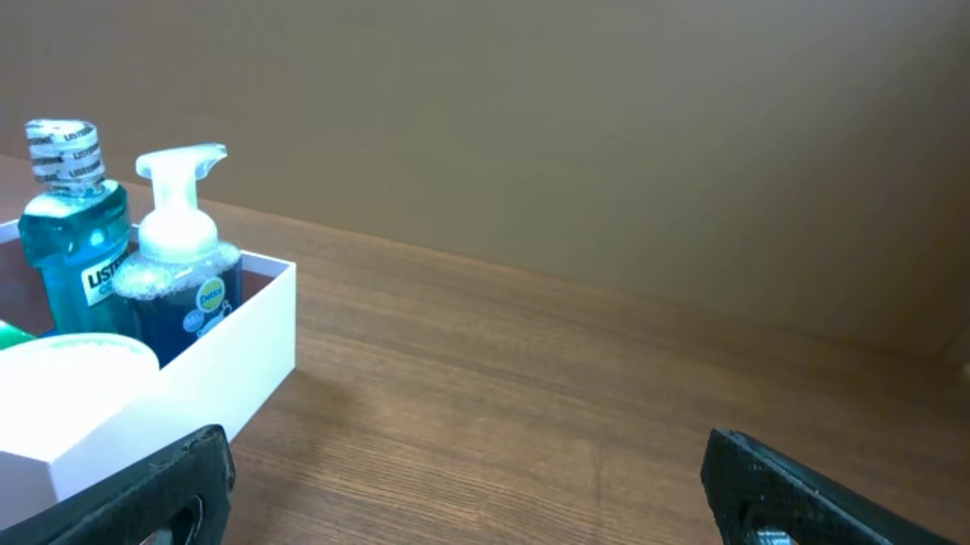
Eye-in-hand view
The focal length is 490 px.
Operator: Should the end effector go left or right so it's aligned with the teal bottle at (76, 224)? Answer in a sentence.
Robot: In the photo, the teal bottle at (76, 224) is found to the left of the gripper.
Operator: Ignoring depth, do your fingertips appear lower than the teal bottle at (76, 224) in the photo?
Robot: Yes.
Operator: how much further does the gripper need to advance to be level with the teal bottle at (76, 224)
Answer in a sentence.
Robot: The teal bottle at (76, 224) lies ahead of the gripper tips, along the gripper axis, by 18.8 cm.
